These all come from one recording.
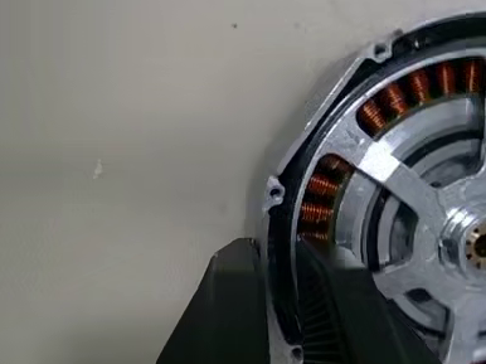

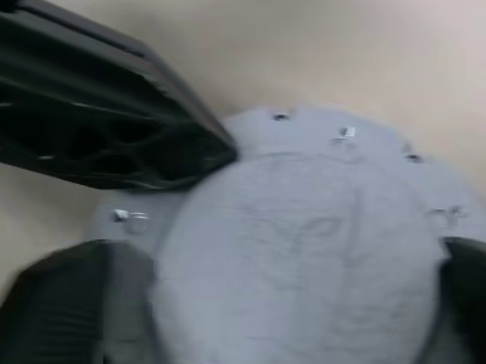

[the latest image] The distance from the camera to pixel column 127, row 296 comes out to 9.2 centimetres.
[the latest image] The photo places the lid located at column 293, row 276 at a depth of 9.3 centimetres.
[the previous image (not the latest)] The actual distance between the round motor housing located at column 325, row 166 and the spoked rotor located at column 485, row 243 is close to 3.6 centimetres.
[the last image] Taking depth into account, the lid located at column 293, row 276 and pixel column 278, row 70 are 9.2 centimetres apart.
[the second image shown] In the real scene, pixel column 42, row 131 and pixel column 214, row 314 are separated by 4.4 centimetres, point to point.
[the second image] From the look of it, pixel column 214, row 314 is 8.9 centimetres from the camera.
